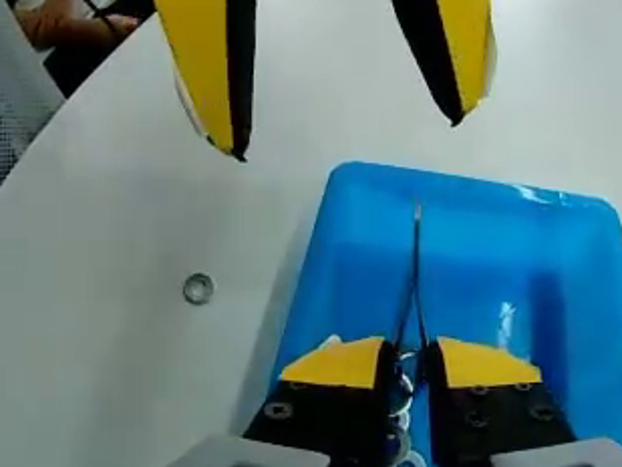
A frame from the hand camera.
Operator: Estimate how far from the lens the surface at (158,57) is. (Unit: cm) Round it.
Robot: About 32 cm from the camera.
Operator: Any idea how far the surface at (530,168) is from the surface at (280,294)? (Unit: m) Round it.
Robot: Roughly 0.16 m.
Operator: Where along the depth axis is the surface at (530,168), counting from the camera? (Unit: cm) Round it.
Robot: I'd say 23 cm.
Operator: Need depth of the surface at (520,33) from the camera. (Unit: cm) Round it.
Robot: 32 cm from the camera.
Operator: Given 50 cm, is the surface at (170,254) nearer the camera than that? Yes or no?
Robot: Yes.
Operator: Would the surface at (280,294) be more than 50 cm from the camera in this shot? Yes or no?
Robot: No.
